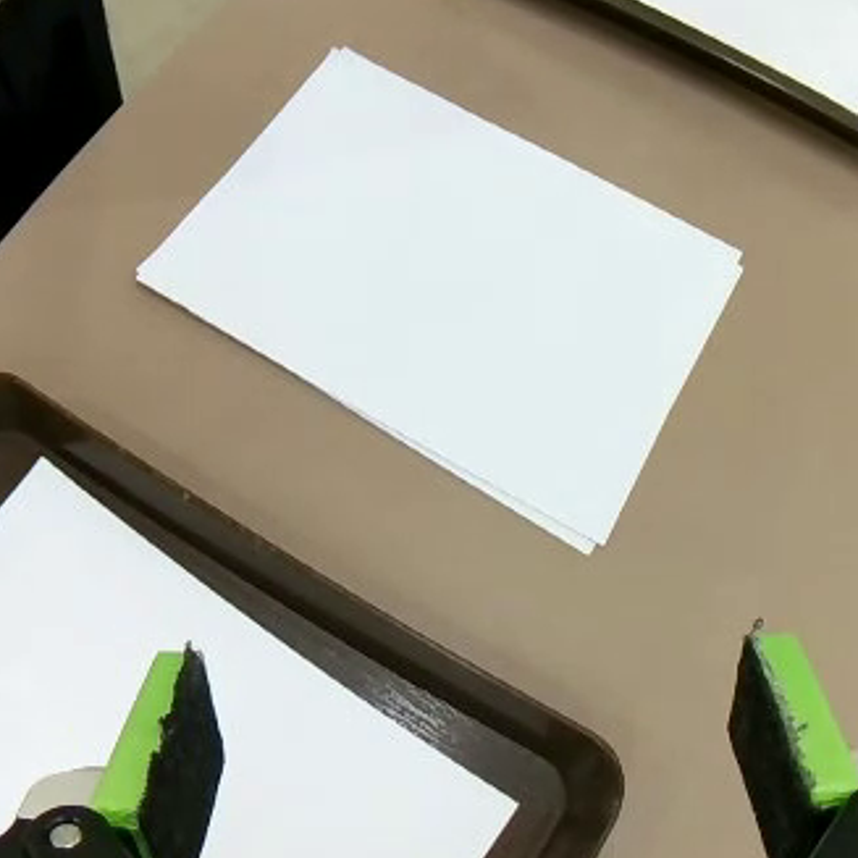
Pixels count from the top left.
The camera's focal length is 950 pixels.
[request] How long is the sheet @ column 484, row 297, as best you can tell (mm)? Leave out the unit.
[reply] 293
[request] The sheet @ column 484, row 297 — depth (mm)? Leave out the unit.
[reply] 536
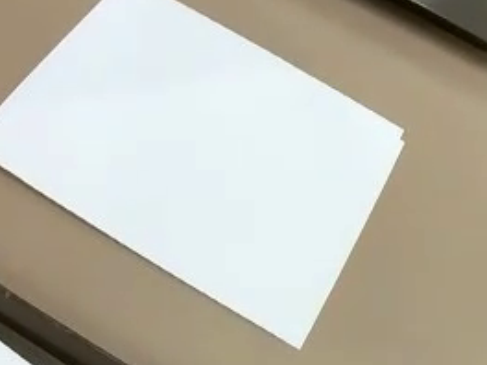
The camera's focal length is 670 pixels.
[request] The paper @ column 178, row 135 — depth (mm)? Leave out the unit.
[reply] 540
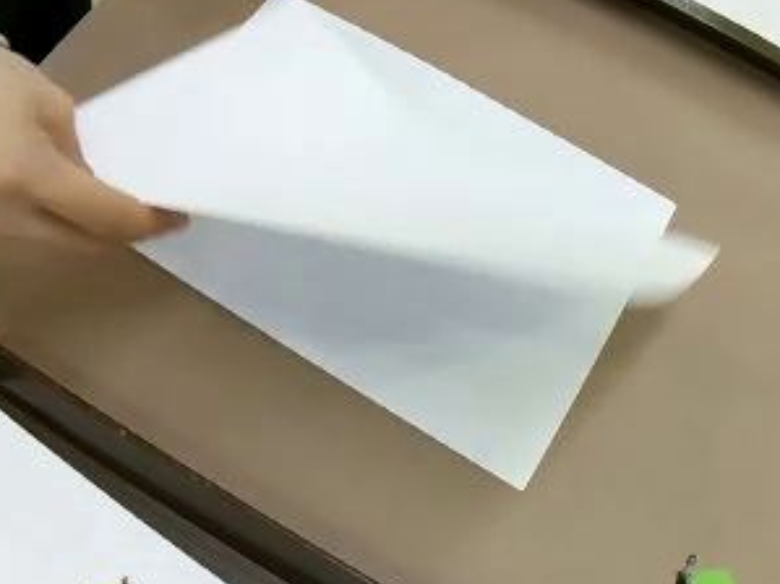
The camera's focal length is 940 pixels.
[request] The sheet @ column 413, row 235 — depth (mm)? Leave out the unit.
[reply] 531
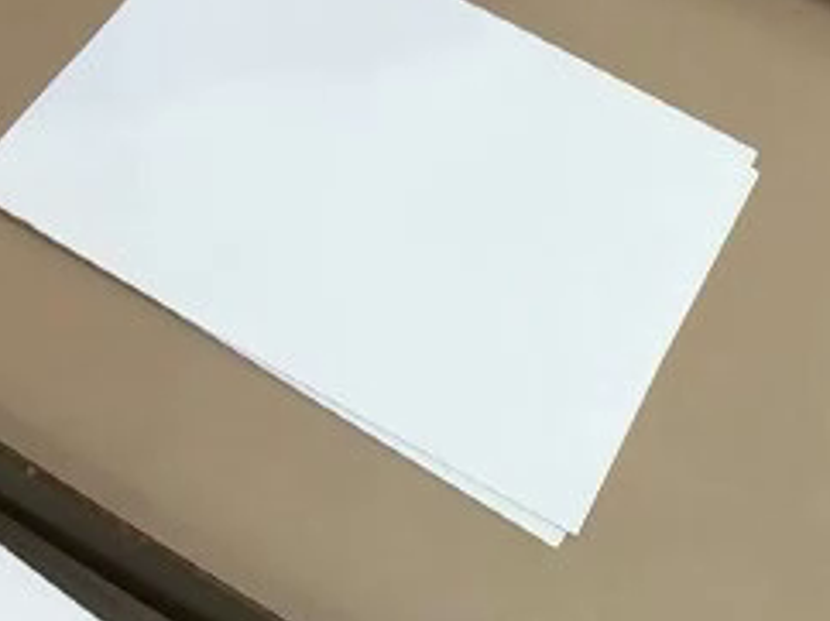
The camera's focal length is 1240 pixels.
[request] The sheet @ column 427, row 214 — depth (mm)? Leave out the unit.
[reply] 535
